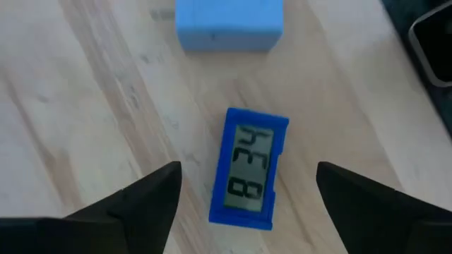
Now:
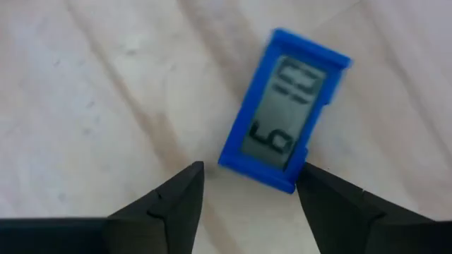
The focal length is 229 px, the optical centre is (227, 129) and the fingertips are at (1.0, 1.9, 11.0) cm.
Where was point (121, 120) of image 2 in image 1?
[26, 157]
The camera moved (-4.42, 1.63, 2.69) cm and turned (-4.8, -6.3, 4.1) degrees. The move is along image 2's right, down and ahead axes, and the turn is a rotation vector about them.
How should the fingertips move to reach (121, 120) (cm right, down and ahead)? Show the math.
Match in image 1: (26, 157)
Lens distortion: small
Without the rotation = (26, 157) rotated by (4.8, 6.3, -4.1) degrees = (70, 148)
Disparity in x = 70 − 121 = -51 px
Pixels from centre = 70 − 227 = -157 px
Depth = (focal length × move right − pixels from centre × move ahead) ÷ disparity = (229 × (-4.42) − (-157) × 2.69) ÷ (-51) = (-1012.18 − (-422.33)) ÷ (-51) = -589.85 ÷ (-51) = 11.6 cm
Right of the camera = (x − centre x) × depth ÷ focal length = (121 − 227) × 11.6 ÷ 229 = -5.4 cm
Down from the camera = (y − centre y) × depth ÷ focal length = (120 − 129) × 11.6 ÷ 229 = -0.5 cm
Offset = (right, down, depth) − fingertips = (-5.4, -0.5, 11.6) − (1.0, 1.9, 11.0) = (-6.4, -2.4, 0.6) cm
Between the fingers? no
